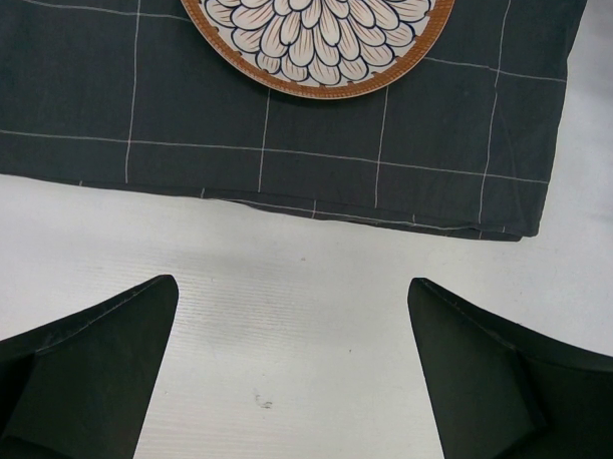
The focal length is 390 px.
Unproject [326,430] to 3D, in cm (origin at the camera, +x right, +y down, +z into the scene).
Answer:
(1.8, 18.0, 34.3)

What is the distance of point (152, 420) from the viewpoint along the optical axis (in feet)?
1.032

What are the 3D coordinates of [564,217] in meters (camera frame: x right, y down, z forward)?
(0.243, -0.011, 0.366)

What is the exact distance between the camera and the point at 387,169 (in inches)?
12.65

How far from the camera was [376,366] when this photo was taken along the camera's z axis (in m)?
0.346

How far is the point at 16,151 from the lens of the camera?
0.893 ft

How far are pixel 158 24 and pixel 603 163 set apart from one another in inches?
15.93

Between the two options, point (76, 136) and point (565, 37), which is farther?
point (565, 37)

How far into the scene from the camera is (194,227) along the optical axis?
1.002 feet

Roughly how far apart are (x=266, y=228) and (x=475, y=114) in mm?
201

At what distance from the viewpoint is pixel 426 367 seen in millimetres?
126

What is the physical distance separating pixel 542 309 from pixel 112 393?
15.37 inches

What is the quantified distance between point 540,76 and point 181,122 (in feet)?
0.999

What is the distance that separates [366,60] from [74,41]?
8.22 inches

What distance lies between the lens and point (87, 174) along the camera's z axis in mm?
282

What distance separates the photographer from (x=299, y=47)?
29.5 centimetres

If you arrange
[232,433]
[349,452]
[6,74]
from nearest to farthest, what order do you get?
[6,74], [232,433], [349,452]

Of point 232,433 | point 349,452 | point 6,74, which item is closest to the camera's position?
point 6,74

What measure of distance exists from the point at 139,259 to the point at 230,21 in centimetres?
18.7

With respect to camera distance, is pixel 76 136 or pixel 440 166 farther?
pixel 440 166

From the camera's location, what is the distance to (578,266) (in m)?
0.374

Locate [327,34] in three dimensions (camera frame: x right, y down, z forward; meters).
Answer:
(0.016, -0.148, 0.300)

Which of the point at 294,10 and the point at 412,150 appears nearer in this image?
the point at 294,10
